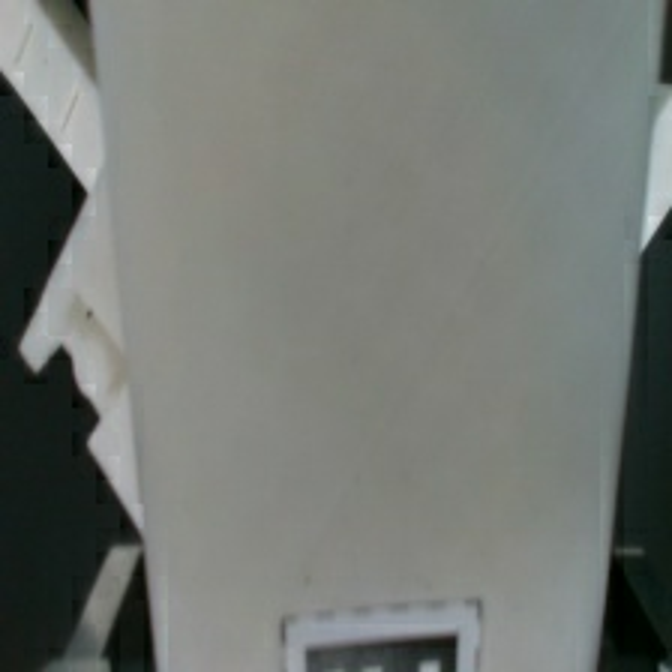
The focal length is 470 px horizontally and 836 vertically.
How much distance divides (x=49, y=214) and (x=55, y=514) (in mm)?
87

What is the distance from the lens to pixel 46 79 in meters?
0.174

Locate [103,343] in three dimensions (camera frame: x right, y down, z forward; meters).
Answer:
(-0.042, 0.001, 0.085)

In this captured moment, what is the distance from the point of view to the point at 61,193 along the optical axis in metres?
0.211

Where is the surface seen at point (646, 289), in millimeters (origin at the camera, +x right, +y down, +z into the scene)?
(145, -11, 226)

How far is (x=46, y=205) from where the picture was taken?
212 mm

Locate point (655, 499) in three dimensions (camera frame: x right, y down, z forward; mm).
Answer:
(164, 49, 247)

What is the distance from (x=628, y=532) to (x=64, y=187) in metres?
0.293

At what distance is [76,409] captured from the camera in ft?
0.754

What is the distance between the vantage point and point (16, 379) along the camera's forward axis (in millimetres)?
226

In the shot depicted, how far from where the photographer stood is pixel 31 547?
24.2 centimetres

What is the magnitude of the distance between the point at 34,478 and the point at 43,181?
8.5 cm

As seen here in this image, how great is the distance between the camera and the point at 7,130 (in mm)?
205

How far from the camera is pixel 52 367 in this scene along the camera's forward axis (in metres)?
0.225

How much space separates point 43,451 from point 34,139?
8.5cm

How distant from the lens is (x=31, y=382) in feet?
0.743

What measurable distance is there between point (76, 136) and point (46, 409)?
9.2 cm
